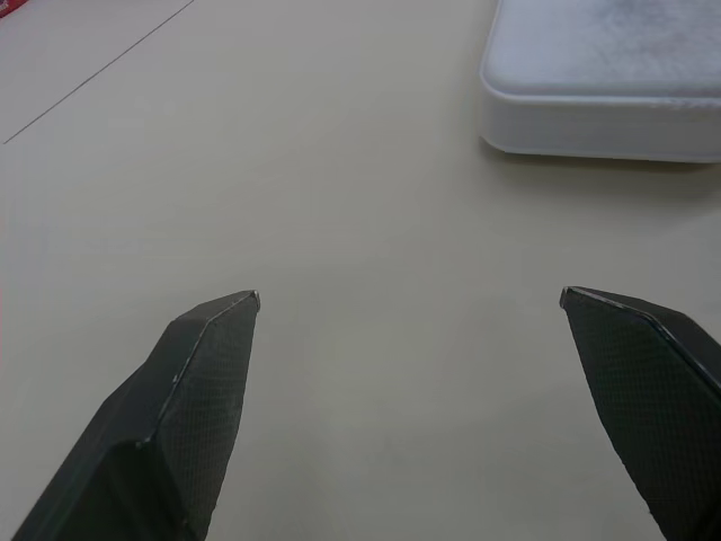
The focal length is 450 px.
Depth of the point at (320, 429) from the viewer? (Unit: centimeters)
Approximately 10.6 cm
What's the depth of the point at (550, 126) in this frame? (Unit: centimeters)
Approximately 13.9 cm
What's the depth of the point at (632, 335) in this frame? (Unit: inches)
Approximately 2.9 in
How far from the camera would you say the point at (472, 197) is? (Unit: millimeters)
Approximately 153 mm
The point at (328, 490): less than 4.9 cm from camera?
No
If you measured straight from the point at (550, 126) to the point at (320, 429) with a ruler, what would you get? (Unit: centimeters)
Approximately 11.4 cm
